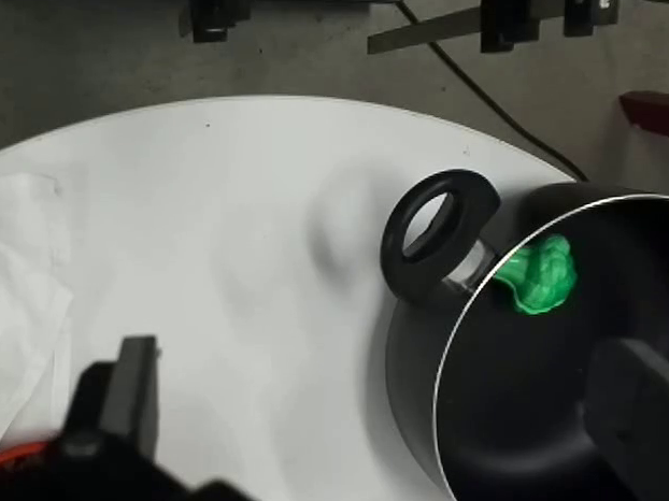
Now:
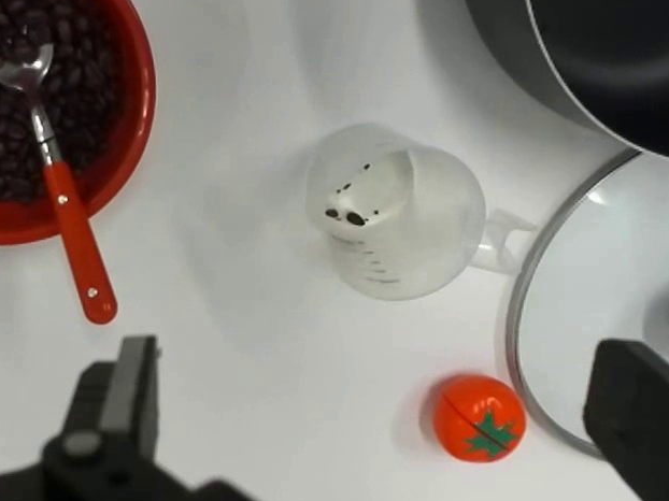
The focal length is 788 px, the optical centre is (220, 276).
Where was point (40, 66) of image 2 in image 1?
out of view
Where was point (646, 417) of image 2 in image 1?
on the gripper
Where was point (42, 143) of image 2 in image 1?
out of view
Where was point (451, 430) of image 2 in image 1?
out of view
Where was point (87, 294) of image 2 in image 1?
out of view
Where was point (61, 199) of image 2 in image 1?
out of view
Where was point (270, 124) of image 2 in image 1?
out of view
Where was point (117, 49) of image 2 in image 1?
out of view
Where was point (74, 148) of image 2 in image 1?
out of view
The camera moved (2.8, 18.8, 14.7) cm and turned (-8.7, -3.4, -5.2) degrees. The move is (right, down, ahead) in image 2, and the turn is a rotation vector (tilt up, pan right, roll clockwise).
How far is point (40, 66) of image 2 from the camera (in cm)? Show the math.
Same point in image 1: out of view, so can't triangulate
Depth ~ 42.3 cm
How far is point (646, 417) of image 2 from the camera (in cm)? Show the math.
Same point in image 1: it moves with the camera, so can't triangulate
Depth ~ 14.1 cm
